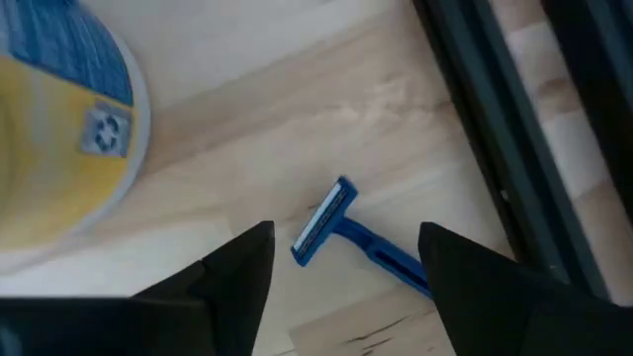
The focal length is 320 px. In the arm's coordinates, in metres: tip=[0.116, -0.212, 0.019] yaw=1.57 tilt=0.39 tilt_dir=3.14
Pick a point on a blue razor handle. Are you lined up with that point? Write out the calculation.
Blue razor handle: pixel (386, 253)
Going straight down, the gripper lands at: (341, 225)
Gap right in the picture ≈ 0.020 m
Gap up in the picture ≈ -0.012 m
Picture right, in the arm's axes = (cos(yaw), sin(yaw)) = (cos(1.57), sin(1.57)) = (0.001, 1.000)
Picture up, in the arm's axes = (-sin(yaw), cos(yaw)) = (-1.000, 0.001)
Move = gap right × picture right + gap up × picture up = 0.020 × (0.001, 1.000) + (-0.012) × (-1.000, 0.001) = (0.012, 0.020) m
Target = tip + move = (0.116, -0.212) + (0.012, 0.020) = (0.128, -0.192) m
Distance to move = √(0.012² + 0.020²) = 0.023 m
Lined up (within 0.02 m)? 0.023 ≥ 0.02, so no
